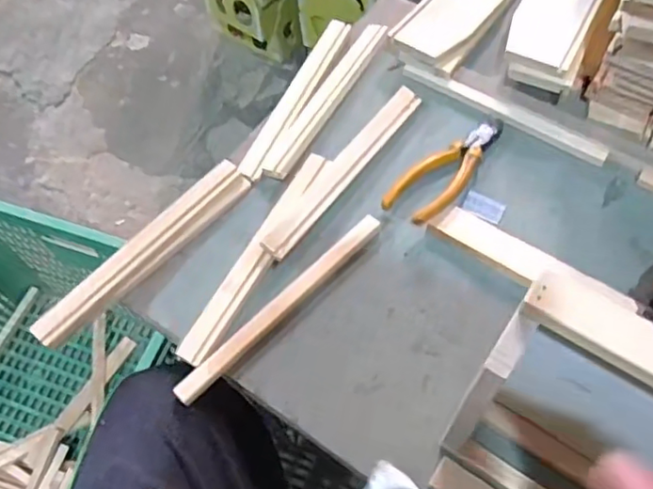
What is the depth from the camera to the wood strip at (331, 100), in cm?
62.5
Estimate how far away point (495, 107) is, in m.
0.59
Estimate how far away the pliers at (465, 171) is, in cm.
57.6
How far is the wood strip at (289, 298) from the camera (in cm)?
52.0
